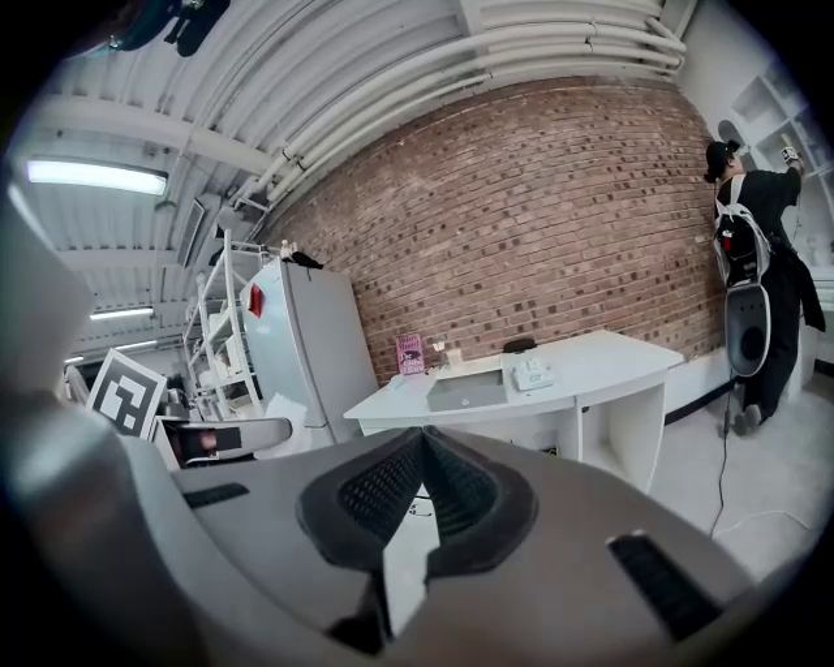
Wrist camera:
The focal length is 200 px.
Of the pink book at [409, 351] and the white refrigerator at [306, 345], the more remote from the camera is the pink book.
